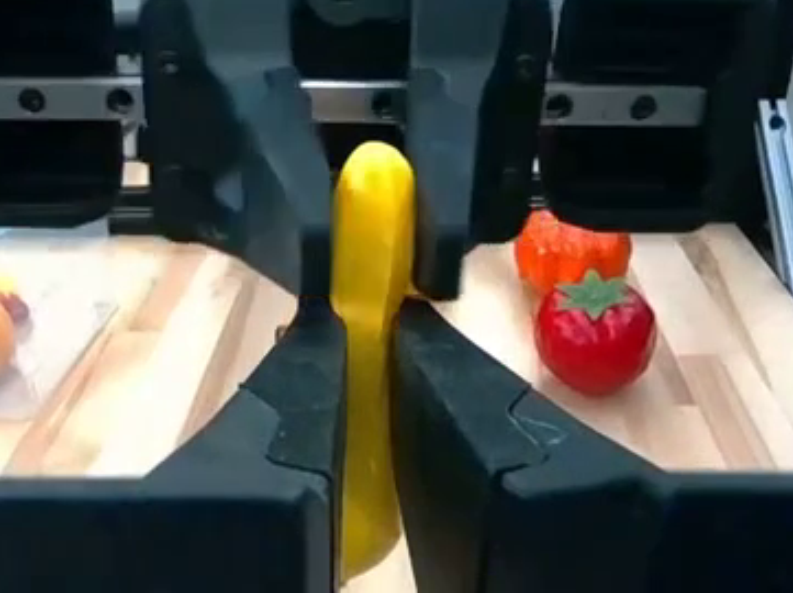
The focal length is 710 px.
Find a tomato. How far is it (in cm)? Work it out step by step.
Position in the image: (594, 328)
Edges: (554, 292), (638, 375)
Apparent size = sqrt((638 - 554)**2 + (375 - 292)**2) = 118 px
Real size ~ 6.5 cm
Depth = focal length * real size / apparent size = 710 * 6.5 / 118 = 39.1 cm
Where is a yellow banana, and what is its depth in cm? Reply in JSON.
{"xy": [374, 196], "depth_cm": 9.6}
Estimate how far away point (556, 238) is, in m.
0.499
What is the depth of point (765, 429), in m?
0.391
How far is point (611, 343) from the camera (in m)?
0.400
